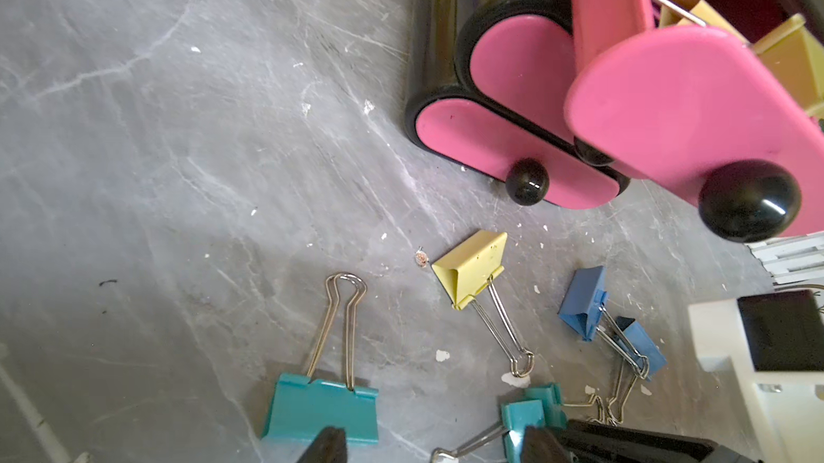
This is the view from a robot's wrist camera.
Cutting a strip off one side of this photo to lose the teal binder clip @ (311,405) but keep the yellow clip @ (469,267), which side should I cut, left or right?
Answer:
Left
If a caption for this image read 'the teal binder clip @ (311,405) is on the right, the yellow clip @ (469,267) is on the left', would the caption contain an error?
Answer:
Yes
